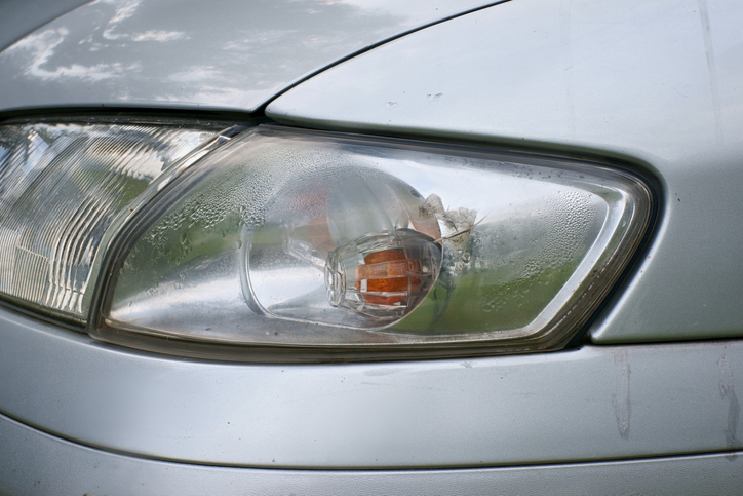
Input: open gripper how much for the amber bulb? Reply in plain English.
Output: Probably around 0.028 meters.
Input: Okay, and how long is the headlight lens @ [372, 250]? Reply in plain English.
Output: It's about 0.233 meters long.
